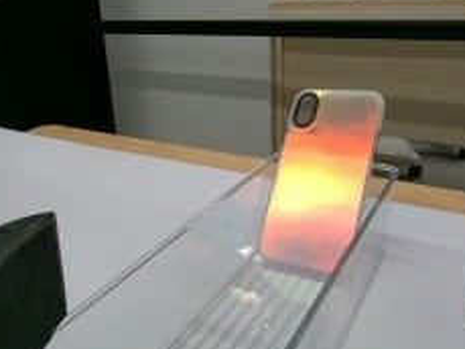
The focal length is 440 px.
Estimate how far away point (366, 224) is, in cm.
25.9
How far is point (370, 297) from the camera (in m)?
0.309
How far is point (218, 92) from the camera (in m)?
1.669
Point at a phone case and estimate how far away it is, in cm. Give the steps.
Position in the image: (336, 116)
Edges: (301, 266), (342, 90)
Size in pixels = √((342 − 301)² + (266 − 90)²) = 181 px
Actual size ≈ 14.3 cm
Depth = focal length × actual size ÷ size in pixels = 440 × 14.3 ÷ 181 = 34.8 cm
